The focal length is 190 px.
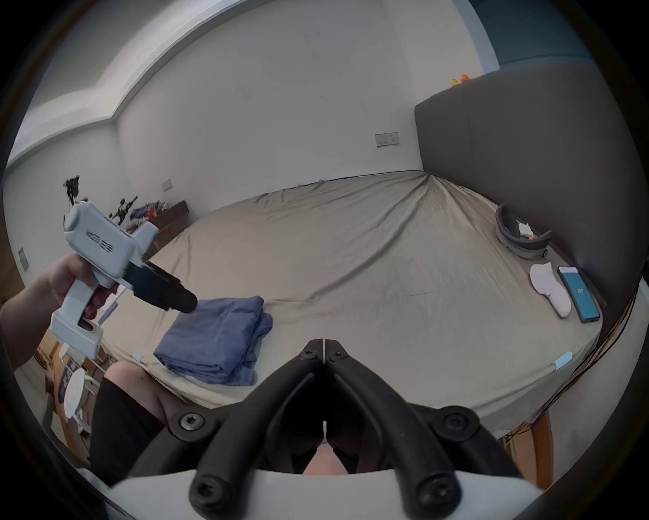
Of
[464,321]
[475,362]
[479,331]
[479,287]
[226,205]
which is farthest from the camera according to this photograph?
[226,205]

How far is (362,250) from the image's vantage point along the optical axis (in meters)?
0.471

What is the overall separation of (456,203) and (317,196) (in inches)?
27.59

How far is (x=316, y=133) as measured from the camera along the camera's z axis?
1.217 m

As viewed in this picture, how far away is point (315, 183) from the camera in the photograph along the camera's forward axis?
1380mm

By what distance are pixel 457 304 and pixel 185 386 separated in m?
0.465

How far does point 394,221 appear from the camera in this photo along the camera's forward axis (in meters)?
0.567

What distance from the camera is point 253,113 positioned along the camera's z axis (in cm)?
114.3

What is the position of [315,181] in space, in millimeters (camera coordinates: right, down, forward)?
(-74, -614, 1427)

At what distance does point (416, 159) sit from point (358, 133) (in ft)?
1.554

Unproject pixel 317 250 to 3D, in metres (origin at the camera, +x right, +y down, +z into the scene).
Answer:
(-0.020, -0.027, 0.523)

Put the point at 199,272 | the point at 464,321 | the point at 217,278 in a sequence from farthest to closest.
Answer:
the point at 199,272, the point at 217,278, the point at 464,321

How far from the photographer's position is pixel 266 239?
669mm

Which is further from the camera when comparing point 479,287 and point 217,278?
point 217,278

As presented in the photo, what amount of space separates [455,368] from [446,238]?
0.340 meters

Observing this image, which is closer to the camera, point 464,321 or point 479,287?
point 464,321

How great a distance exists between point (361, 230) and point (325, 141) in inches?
41.16

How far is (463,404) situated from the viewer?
5.68 inches

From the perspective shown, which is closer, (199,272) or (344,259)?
(344,259)

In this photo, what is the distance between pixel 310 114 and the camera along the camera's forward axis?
1.136 meters

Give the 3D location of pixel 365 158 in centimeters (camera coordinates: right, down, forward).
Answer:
(30.7, -75.7, 128.0)

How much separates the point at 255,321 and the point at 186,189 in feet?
6.430

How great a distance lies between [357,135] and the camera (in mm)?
1194
